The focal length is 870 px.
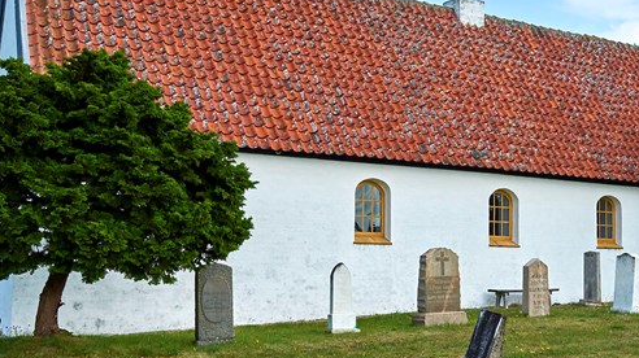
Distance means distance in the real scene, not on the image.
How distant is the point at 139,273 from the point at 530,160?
35.7ft

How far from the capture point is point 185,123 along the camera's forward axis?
569 inches

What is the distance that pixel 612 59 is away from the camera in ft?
87.1

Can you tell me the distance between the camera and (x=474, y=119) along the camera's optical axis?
21.4m

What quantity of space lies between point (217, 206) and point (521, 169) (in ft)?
29.8

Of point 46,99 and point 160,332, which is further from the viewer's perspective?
point 160,332

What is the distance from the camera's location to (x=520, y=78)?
23.6m

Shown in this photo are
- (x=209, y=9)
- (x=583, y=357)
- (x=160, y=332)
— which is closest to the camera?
(x=583, y=357)

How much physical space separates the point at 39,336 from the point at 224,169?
412cm

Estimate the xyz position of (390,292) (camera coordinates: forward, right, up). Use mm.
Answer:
(19677, 1627, -2588)

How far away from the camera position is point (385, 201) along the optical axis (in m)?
20.0

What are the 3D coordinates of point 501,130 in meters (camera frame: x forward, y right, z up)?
(21.55, 4.62, 1.24)

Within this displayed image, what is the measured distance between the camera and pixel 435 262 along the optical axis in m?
17.0

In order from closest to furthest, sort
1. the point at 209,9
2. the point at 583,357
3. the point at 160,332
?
the point at 583,357 < the point at 160,332 < the point at 209,9

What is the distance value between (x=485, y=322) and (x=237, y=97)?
9.00 metres

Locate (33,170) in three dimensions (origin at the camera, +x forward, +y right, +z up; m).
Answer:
(13.24, -4.07, 0.12)

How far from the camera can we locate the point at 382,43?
22379 millimetres

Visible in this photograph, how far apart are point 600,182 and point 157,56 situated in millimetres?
11371

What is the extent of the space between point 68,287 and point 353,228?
5937mm

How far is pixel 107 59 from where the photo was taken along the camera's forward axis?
1426 centimetres

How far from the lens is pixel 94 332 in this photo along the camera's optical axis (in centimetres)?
1725

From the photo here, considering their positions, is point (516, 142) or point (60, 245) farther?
point (516, 142)
